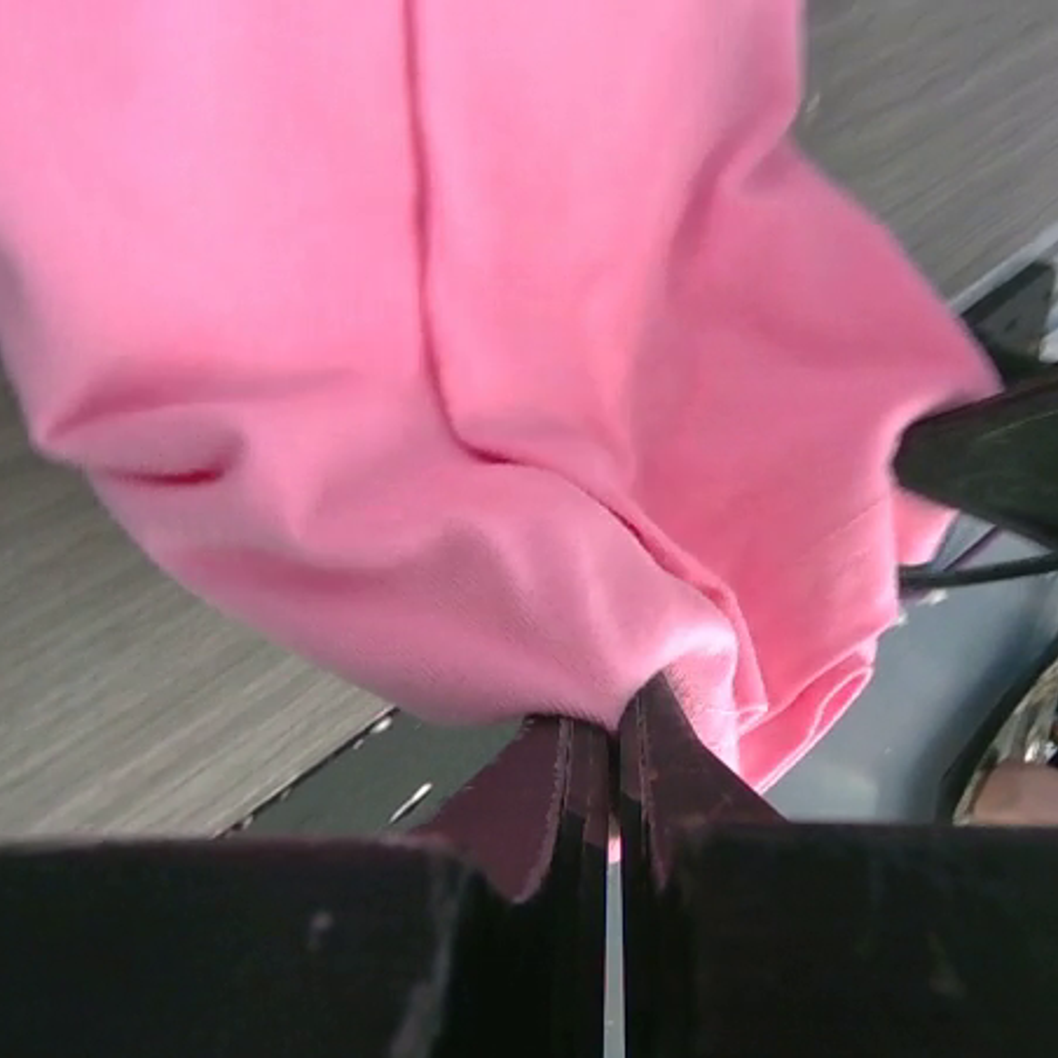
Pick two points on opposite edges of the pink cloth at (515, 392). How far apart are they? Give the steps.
True size ≈ 17.1 cm
Opposite edges: (17, 392), (984, 392)
Apparent size = 984 − 17 = 967 px
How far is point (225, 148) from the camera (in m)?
0.146
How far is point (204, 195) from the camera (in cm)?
14.6
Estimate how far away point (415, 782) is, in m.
0.238
